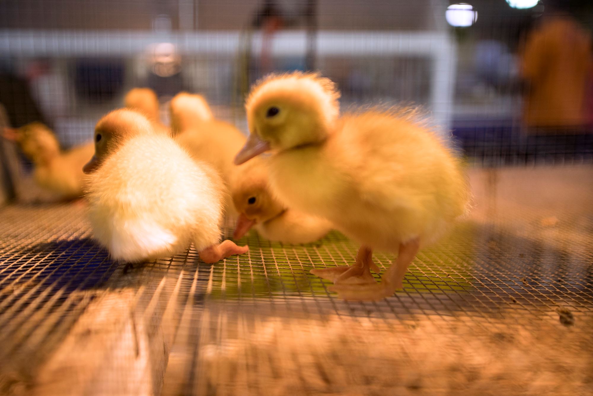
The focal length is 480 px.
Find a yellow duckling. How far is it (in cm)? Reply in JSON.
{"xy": [356, 174], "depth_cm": 20.3}
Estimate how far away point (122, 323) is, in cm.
20.1
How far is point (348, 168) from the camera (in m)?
0.203
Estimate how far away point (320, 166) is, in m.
0.205
